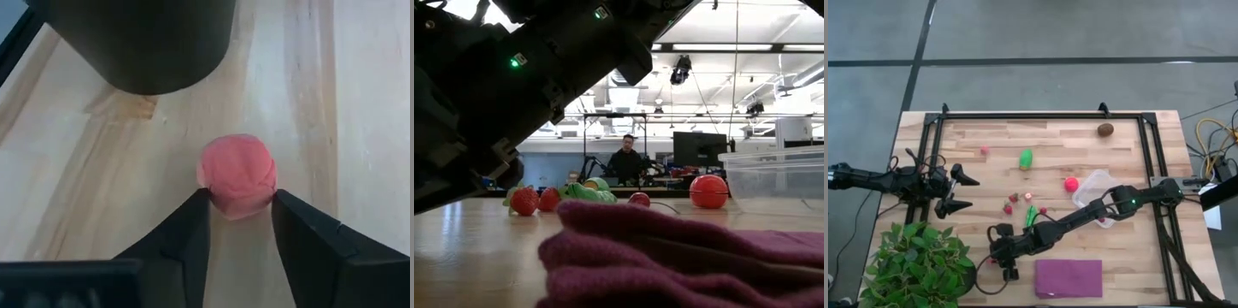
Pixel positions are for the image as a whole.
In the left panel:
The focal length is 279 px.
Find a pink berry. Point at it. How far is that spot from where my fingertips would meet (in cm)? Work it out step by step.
Where the fingertips would meet: at (249, 202), depth: about 10.9 cm
Pink berry: at (237, 174), depth: about 10.2 cm
Forward = object depth - fingertip depth = 10.2 - 10.9 = -0.7 cm
Right of the fingertips: about -0.5 cm
Down from the fingertips: about -1.1 cm
Straight-line distance = sqrt(forward^2 + right^2 + down^2) = sqrt((-0.7)^2 + (-0.5)^2 + (-1.1)^2) = 1.4 cm
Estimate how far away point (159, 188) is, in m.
0.125
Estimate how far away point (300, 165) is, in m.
0.124
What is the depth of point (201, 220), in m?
0.078
